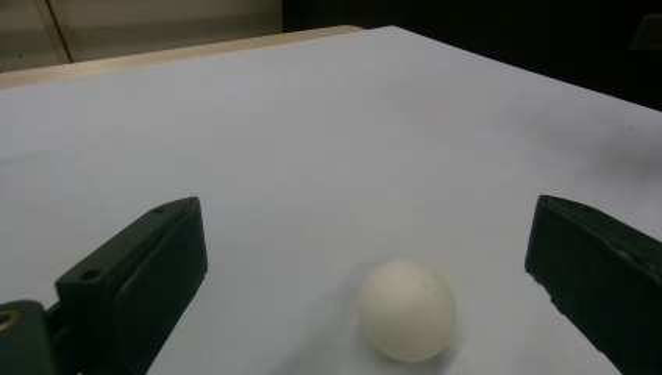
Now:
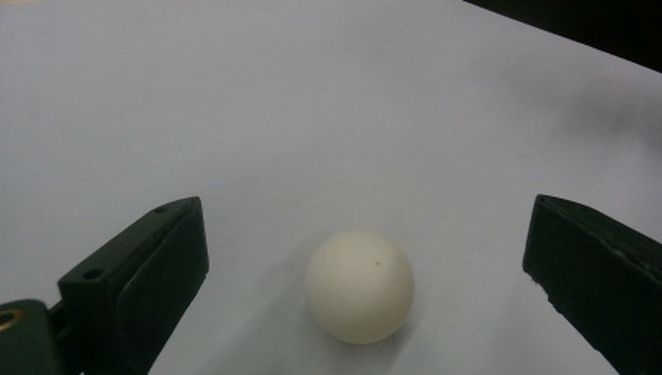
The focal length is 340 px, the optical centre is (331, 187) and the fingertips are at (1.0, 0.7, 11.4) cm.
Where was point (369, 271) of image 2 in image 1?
[415, 292]
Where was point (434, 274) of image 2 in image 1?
[473, 304]
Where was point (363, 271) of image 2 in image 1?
[411, 293]
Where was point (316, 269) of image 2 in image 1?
[369, 291]
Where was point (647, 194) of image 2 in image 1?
out of view
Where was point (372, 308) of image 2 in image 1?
[420, 326]
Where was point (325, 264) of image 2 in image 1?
[377, 287]
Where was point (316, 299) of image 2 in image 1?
[369, 317]
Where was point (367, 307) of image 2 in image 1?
[416, 324]
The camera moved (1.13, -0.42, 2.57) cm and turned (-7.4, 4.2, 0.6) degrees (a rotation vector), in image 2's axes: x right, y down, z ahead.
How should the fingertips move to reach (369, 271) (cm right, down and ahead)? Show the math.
Match in image 1: (415, 292)
Lens distortion: small
With the camera's turn undone = (415, 292) rotated by (7.4, -4.2, -0.6) degrees = (388, 244)
Parallax in y = 244 - 271 = -27 px
Pixels from centre = 244 - 187 = 57 px
Depth = (focal length * move down - pixels from centre * move ahead) / parallax = (340 * (-0.42) - 57 * 2.57) / (-27) = (-142.8 - 146.49) / (-27) = -289.29 / (-27) = 10.7 cm
Right of the camera = (x - centre x) * depth / focal length = (369 - 331) * 10.7 / 340 = 1.2 cm
Down from the camera = (y - centre y) * depth / focal length = (271 - 187) * 10.7 / 340 = 2.6 cm
Offset = (right, down, depth) - fingertips = (1.2, 2.6, 10.7) - (1.0, 0.7, 11.4) = (0.2, 1.9, -0.7) cm
Between the fingers? maybe
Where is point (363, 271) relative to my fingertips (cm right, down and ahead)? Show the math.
Match in image 1: (411, 293)
Lens distortion: small
With the camera's turn undone = (411, 293) rotated by (7.4, -4.2, -0.6) degrees = (384, 245)
Parallax in y = 245 - 271 = -26 px
Pixels from centre = 245 - 187 = 58 px
Depth = (focal length * move down - pixels from centre * move ahead) / parallax = (340 * (-0.42) - 58 * 2.57) / (-26) = (-142.8 - 149.06) / (-26) = -291.86 / (-26) = 11.2 cm
Right of the camera = (x - centre x) * depth / focal length = (363 - 331) * 11.2 / 340 = 1.1 cm
Down from the camera = (y - centre y) * depth / focal length = (271 - 187) * 11.2 / 340 = 2.8 cm
Offset = (right, down, depth) - fingertips = (1.1, 2.8, 11.2) - (1.0, 0.7, 11.4) = (0.1, 2.1, -0.2) cm
Between the fingers? no
